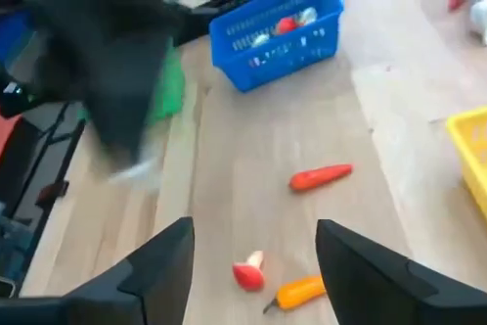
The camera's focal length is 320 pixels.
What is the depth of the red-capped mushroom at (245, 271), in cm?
26.1
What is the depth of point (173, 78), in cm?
42.9
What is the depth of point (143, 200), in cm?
37.5
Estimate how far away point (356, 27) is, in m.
0.39
